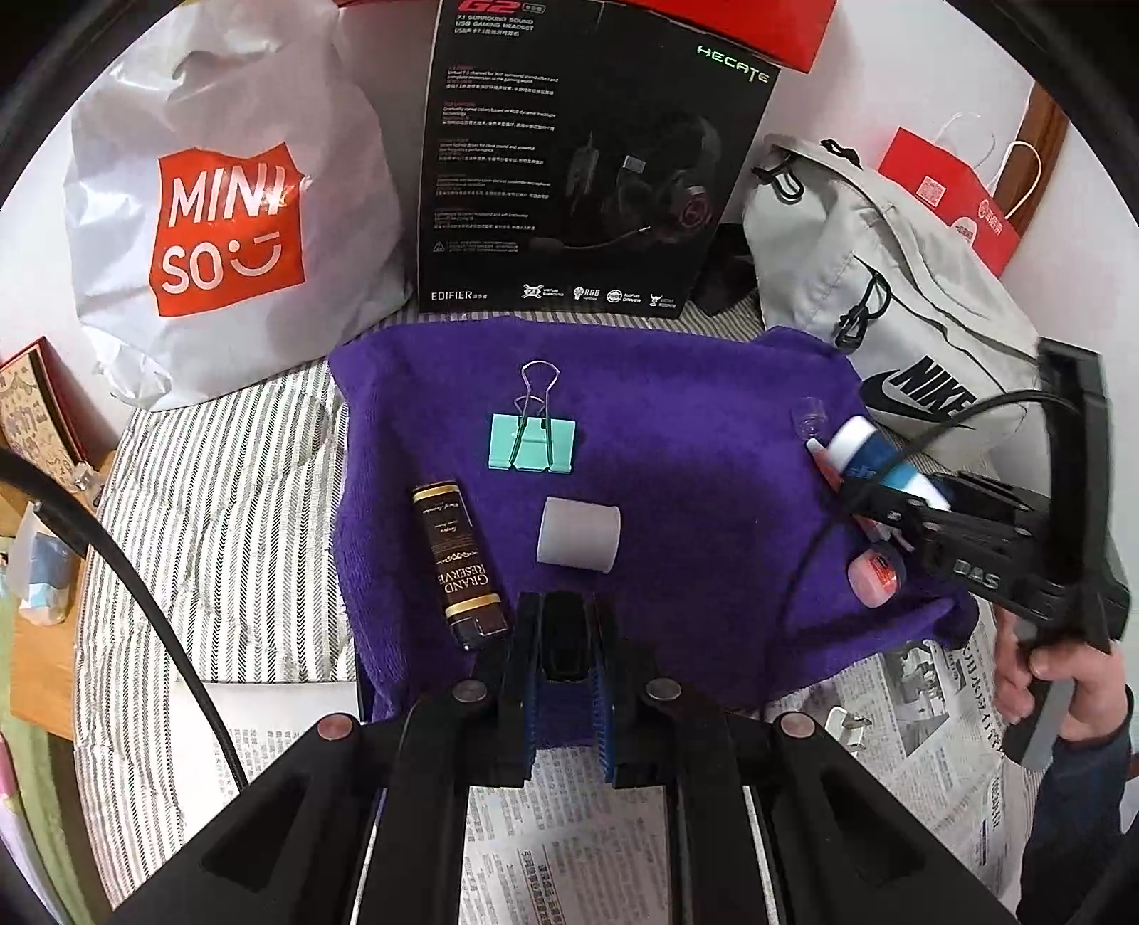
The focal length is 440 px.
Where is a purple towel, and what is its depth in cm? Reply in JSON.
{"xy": [675, 455], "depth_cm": 24.2}
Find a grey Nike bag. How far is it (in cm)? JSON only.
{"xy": [895, 284], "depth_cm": 23.3}
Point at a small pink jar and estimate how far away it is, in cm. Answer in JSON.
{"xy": [875, 572], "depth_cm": 20.2}
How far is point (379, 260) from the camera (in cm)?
22.5
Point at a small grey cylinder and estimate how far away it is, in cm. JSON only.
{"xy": [579, 534], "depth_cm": 17.6}
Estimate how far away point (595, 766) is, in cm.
15.2
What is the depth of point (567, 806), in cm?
14.1
